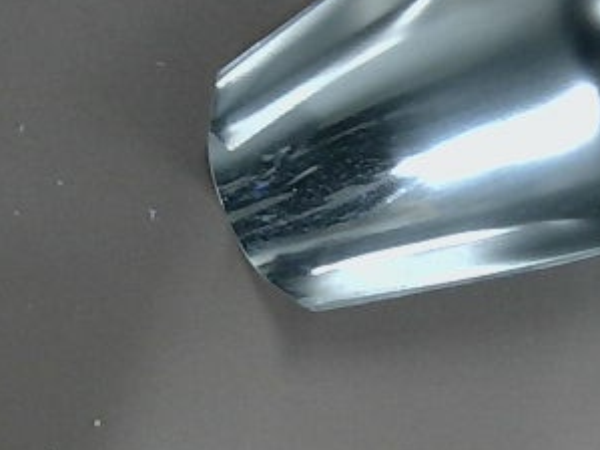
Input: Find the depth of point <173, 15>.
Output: 27.4 cm.
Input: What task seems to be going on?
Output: Unclear, possibly scooping something
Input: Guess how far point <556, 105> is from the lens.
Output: 25.7 cm.
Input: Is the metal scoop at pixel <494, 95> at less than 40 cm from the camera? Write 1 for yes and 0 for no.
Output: 1
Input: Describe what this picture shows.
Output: A close view of a shiny, scoop-like metal piece with scuff marks near its rounded end, seen against a plain grey-brown surface dotted with a few pale specks.
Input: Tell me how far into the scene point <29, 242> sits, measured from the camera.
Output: 26.9 cm.
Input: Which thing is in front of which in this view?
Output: A shiny, curved metal piece that looks like a scoop is in front of a plain grey-brown surface.
